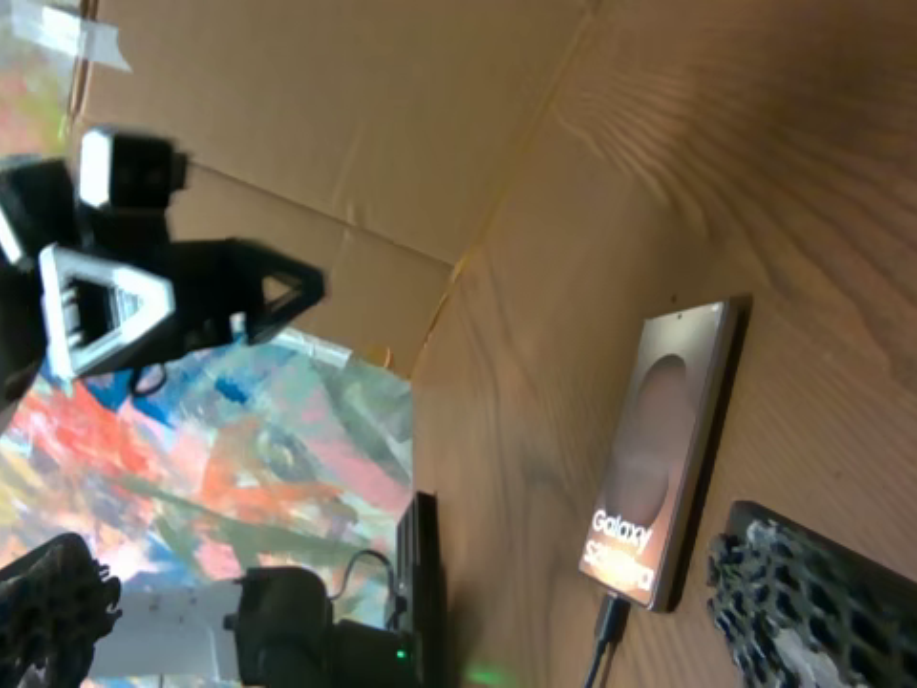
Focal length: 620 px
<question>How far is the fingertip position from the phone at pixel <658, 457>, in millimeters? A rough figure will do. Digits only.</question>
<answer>275</answer>
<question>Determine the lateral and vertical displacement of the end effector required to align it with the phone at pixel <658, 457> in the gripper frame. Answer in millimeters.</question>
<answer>142 to the right, 121 down</answer>
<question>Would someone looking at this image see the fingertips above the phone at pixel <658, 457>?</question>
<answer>no</answer>
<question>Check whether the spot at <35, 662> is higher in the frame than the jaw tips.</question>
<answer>no</answer>
